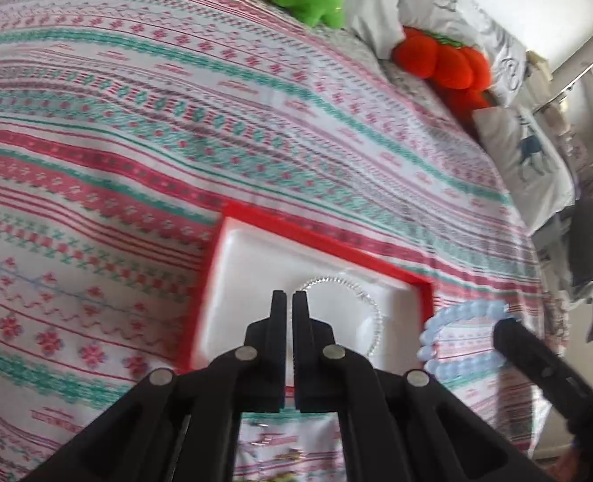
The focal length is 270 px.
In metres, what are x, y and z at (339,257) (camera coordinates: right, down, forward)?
(0.029, 0.011, 0.184)

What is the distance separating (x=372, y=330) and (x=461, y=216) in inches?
12.64

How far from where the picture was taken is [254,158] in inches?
8.36

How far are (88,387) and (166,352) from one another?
0.184 feet

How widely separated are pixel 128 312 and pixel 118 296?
0.036 feet

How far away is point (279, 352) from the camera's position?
0.08 m

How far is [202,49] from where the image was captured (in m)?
0.23

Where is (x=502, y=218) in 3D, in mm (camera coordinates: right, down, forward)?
(386, -38, 401)

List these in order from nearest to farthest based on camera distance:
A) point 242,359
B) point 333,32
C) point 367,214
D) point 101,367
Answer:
point 242,359
point 101,367
point 367,214
point 333,32

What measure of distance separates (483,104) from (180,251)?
88.0cm

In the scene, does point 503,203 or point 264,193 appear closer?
point 264,193

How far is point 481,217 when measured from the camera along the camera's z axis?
0.40m

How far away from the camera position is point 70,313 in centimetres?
11.0

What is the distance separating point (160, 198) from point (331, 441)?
22.0 cm

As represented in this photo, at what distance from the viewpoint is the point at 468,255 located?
378 mm

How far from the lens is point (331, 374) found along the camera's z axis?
73 millimetres

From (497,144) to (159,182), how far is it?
818 mm

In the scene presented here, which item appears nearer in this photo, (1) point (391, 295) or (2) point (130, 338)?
(2) point (130, 338)

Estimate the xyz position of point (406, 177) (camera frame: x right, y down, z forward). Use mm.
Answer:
(152, -87, 349)

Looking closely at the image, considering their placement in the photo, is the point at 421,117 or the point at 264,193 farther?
the point at 421,117

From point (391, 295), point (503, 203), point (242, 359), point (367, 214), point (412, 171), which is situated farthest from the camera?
point (503, 203)

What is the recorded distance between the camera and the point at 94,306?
0.12 meters

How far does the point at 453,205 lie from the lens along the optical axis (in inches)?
15.40
